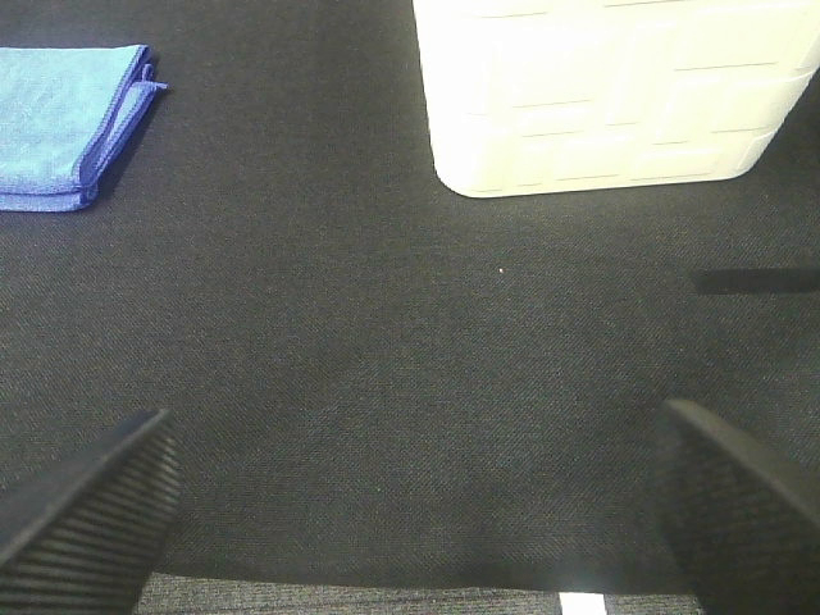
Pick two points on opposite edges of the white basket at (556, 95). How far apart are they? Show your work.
True size ≈ 22.1 cm
Edges: (427, 98), (797, 98)
Size in the image = 797 - 427 = 370 px
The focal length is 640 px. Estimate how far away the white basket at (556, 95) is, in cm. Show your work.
Distance = focal length · true size / size in the image = 640 · 22.1 / 370 = 38.2 cm
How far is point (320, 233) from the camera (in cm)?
43.3
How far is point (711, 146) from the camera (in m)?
0.418
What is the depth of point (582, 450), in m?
0.346
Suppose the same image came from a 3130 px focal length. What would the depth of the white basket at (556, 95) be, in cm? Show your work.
Distance = focal length · true size / size in the image = 3130 · 22.1 / 370 = 187.0 cm
